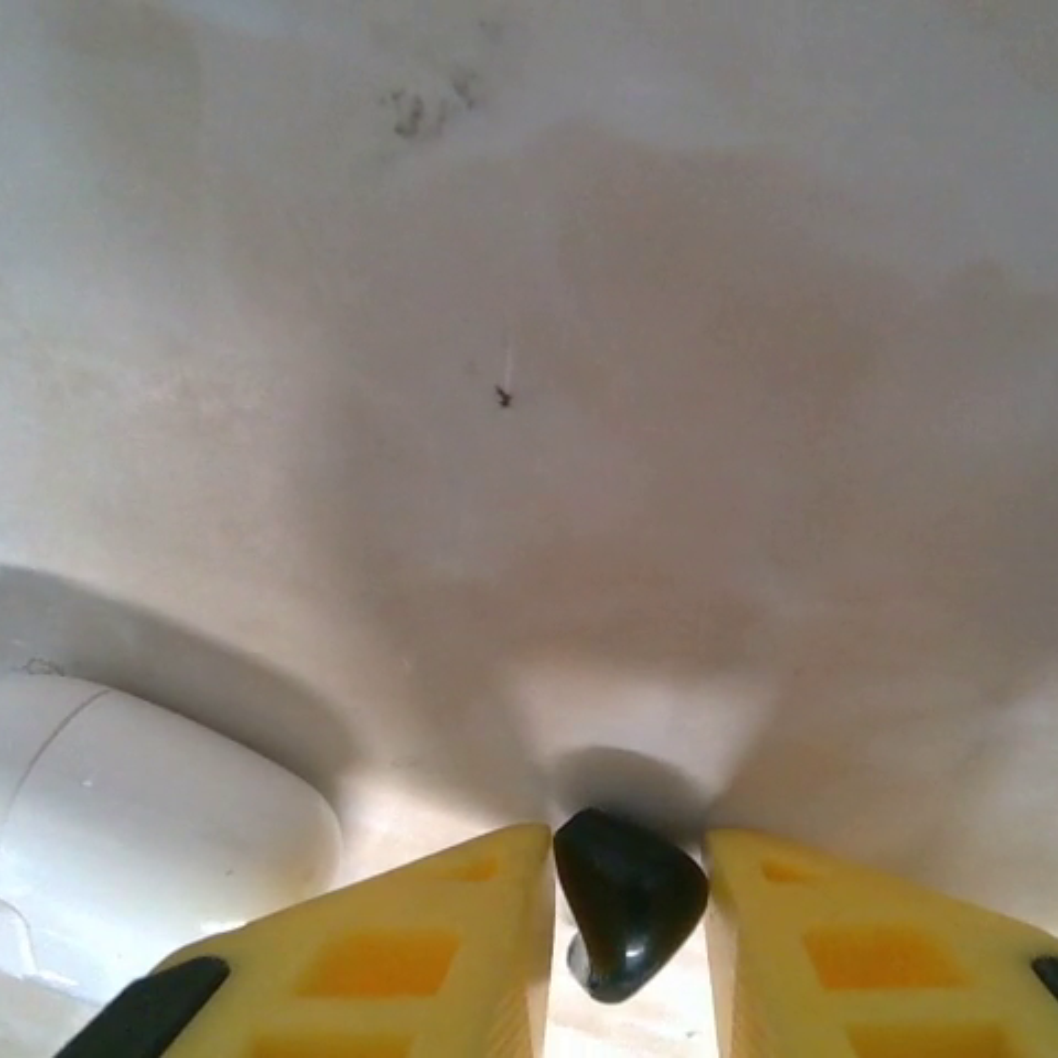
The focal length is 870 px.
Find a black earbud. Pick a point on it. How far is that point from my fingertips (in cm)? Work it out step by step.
Where the fingertips would meet: pixel (632, 866), depth ≈ 9.3 cm
Black earbud: pixel (627, 887), depth ≈ 8.6 cm
Forward = object depth − fingertip depth = 8.6 − 9.3 = -0.7 cm
Right of the fingertips ≈ -0.1 cm
Down from the fingertips ≈ -0.1 cm
Distance = √(forward² + right² + down²) = √((-0.7)² + (-0.1)² + (-0.1)²) = 0.7 cm
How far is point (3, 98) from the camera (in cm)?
6.0
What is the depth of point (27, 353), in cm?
7.3
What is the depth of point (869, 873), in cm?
7.7
